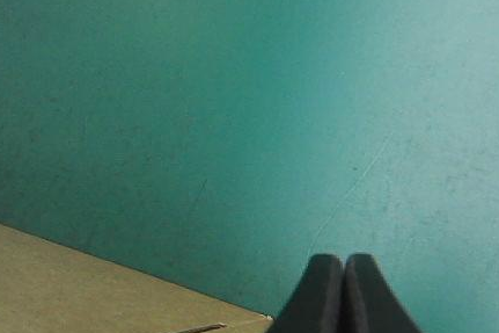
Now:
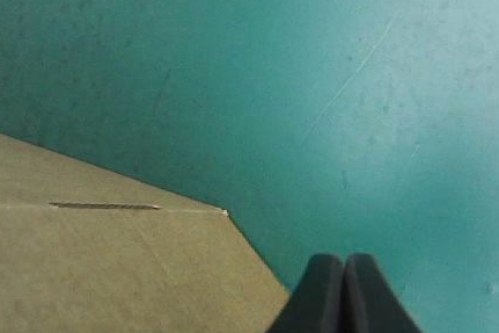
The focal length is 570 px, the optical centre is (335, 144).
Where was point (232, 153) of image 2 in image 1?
[255, 248]
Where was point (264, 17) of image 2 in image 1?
[285, 137]
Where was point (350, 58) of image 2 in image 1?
[354, 168]
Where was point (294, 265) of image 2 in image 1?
out of view
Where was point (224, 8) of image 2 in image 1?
[252, 130]
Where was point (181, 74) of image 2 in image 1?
[214, 183]
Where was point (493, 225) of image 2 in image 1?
[477, 305]
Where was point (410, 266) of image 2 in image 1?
out of view
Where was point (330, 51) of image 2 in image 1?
[338, 163]
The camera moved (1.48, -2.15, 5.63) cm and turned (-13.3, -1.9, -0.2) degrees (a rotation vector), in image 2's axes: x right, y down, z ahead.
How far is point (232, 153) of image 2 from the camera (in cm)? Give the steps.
In image 1: (255, 248)
Lens distortion: small
Corrected for the turn = (255, 248) rotated by (13.3, 1.9, 0.2) degrees = (275, 114)
Shift in x = 275 - 232 = 43 px
Pixels from centre = 275 - 335 = -60 px
Depth = (focal length · move right - pixels from centre · move ahead) / shift = (570 · 1.48 - (-60) · 5.63) / 43 = (843.6 - (-337.8)) / 43 = 1181.4 / 43 = 27.5 cm
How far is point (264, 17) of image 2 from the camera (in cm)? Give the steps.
In image 1: (285, 137)
Lens distortion: small
Corrected for the turn = (285, 137) rotated by (13.3, 1.9, 0.2) degrees = (303, 2)
Shift in x = 303 - 264 = 39 px
Pixels from centre = 303 - 335 = -32 px
Depth = (focal length · move right - pixels from centre · move ahead) / shift = (570 · 1.48 - (-32) · 5.63) / 39 = (843.6 - (-180.16)) / 39 = 1023.76 / 39 = 26.3 cm
